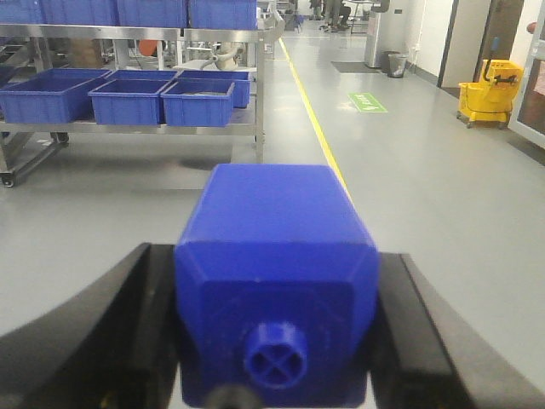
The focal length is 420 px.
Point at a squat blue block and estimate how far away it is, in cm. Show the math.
Location: (273, 222)
Edges: (175, 285), (377, 285)
Size in the image = 377 - 175 = 202 px
Actual size ≈ 4.2 cm
Depth = focal length × actual size / size in the image = 420 × 4.2 / 202 = 8.7 cm
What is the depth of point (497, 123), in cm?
354.2
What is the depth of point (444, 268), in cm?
177.8
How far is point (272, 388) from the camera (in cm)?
8.6
